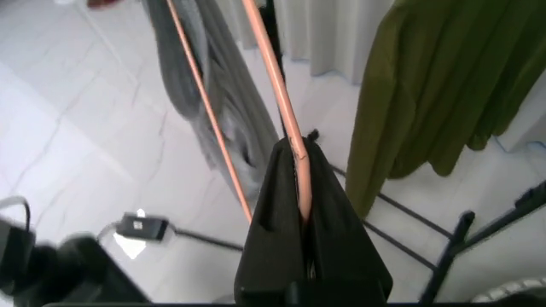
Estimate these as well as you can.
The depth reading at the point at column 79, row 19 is 8.2 feet.
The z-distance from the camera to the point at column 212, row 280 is 3.5 feet.
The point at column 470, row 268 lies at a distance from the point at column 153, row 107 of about 5.8 feet.
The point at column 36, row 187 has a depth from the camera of 4.7 feet.
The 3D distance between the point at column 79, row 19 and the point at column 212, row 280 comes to 8.8 feet.
